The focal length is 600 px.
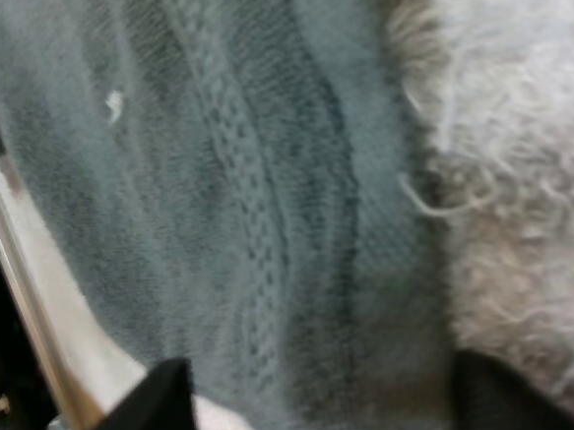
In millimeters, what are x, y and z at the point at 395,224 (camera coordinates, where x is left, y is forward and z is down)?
(-19, 104, 2)

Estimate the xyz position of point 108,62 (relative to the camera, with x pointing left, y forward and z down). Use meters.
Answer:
(0.052, 0.179, -0.045)

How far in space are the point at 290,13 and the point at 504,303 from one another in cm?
6.1

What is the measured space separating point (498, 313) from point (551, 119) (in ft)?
0.112

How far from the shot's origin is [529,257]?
8.8 cm

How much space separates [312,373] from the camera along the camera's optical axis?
132 millimetres

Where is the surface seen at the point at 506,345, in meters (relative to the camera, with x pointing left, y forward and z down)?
(-0.036, 0.098, 0.021)

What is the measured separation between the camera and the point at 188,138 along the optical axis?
0.507ft

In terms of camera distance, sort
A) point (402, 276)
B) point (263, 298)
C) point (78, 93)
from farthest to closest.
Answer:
point (78, 93)
point (263, 298)
point (402, 276)

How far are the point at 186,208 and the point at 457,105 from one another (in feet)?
0.325

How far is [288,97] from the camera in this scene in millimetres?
113

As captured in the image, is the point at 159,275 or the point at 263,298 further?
the point at 159,275

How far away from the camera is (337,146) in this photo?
108mm

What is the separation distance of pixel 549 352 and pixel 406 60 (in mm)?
50

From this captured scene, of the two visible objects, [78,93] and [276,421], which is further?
[78,93]

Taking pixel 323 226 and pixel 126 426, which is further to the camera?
pixel 323 226

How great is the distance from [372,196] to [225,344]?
8.7 centimetres

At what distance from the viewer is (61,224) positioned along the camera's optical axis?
0.262m

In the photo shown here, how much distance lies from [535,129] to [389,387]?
6.1 centimetres

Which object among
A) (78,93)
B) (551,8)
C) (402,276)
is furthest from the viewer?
(78,93)

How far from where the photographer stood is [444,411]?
11.2cm

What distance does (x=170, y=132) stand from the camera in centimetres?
16.1

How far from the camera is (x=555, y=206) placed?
81 millimetres
